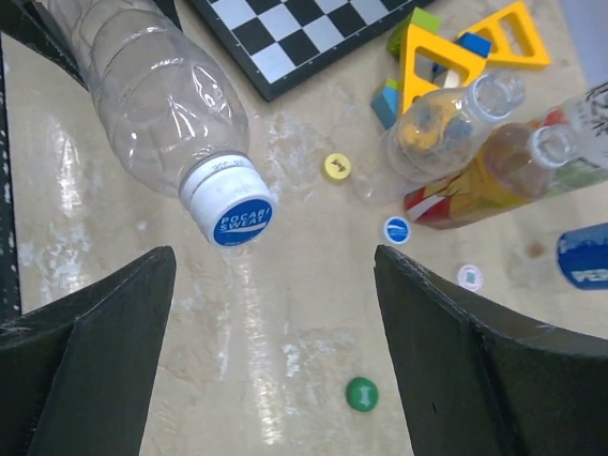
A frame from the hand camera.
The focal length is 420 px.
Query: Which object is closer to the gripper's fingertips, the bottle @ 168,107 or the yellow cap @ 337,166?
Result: bottle
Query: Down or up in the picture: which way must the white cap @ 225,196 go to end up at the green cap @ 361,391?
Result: down
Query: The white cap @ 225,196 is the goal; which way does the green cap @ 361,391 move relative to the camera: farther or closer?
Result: closer
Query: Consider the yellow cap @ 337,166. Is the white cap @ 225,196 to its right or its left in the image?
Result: left
